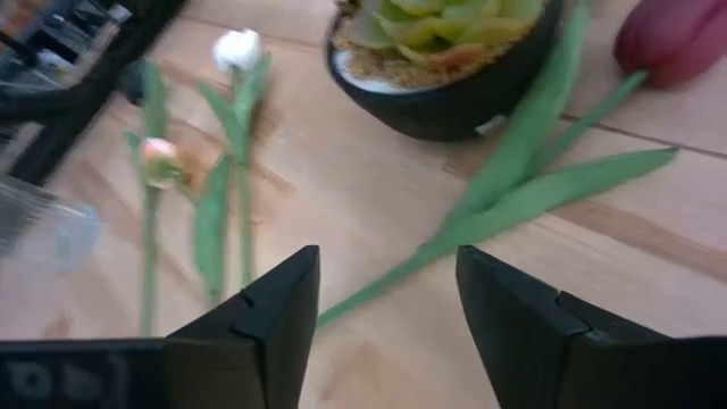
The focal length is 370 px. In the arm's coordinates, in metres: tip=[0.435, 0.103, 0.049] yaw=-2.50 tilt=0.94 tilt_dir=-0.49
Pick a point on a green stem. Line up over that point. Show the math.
Green stem: at (425, 256)
Going straight down, the gripper lands at: (459, 302)
Error right in the picture ≈ -0.013 m
Error up in the picture ≈ 0.022 m
Picture right, in the arm's axes = (cos(yaw), sin(yaw)) = (cos(-2.50), sin(-2.50)) = (-0.801, -0.598)
Picture up, in the arm's axes = (-sin(yaw), cos(yaw)) = (0.598, -0.801)
Move = error right × picture right + error up × picture up = -0.013 × (-0.801, -0.598) + 0.022 × (0.598, -0.801) = (0.024, -0.010) m
Target = tip + move = (0.435, 0.103) + (0.024, -0.010) = (0.459, 0.093) m
Length of the move = √(0.024² + (-0.010)²) = 0.026 m
Lined up already (within 0.02 m)? 0.026 ≥ 0.02, so no
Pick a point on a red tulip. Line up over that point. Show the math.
Red tulip: at (670, 44)
Going straight down, the gripper lands at: (459, 302)
Error right in the picture ≈ 0.094 m
Error up in the picture ≈ 0.079 m
Picture right, in the arm's axes = (cos(yaw), sin(yaw)) = (cos(-2.50), sin(-2.50)) = (-0.801, -0.598)
Picture up, in the arm's axes = (-sin(yaw), cos(yaw)) = (0.598, -0.801)
Move = error right × picture right + error up × picture up = 0.094 × (-0.801, -0.598) + 0.079 × (0.598, -0.801) = (-0.028, -0.119) m
Target = tip + move = (0.435, 0.103) + (-0.028, -0.119) = (0.407, -0.016) m
Length of the move = √((-0.028)² + (-0.119)²) = 0.122 m
Lined up already (within 0.02 m)? 0.122 ≥ 0.02, so no
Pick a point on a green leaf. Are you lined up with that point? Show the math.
Green leaf: at (210, 215)
Going straight down, the gripper lands at: (459, 302)
Error right in the picture ≈ -0.157 m
Error up in the picture ≈ 0.071 m
Picture right, in the arm's axes = (cos(yaw), sin(yaw)) = (cos(-2.50), sin(-2.50)) = (-0.801, -0.598)
Picture up, in the arm's axes = (-sin(yaw), cos(yaw)) = (0.598, -0.801)
Move = error right × picture right + error up × picture up = -0.157 × (-0.801, -0.598) + 0.071 × (0.598, -0.801) = (0.168, 0.037) m
Target = tip + move = (0.435, 0.103) + (0.168, 0.037) = (0.603, 0.140) m
Length of the move = √(0.168² + 0.037²) = 0.172 m
Lined up (within 0.02 m)? 0.172 ≥ 0.02, so no
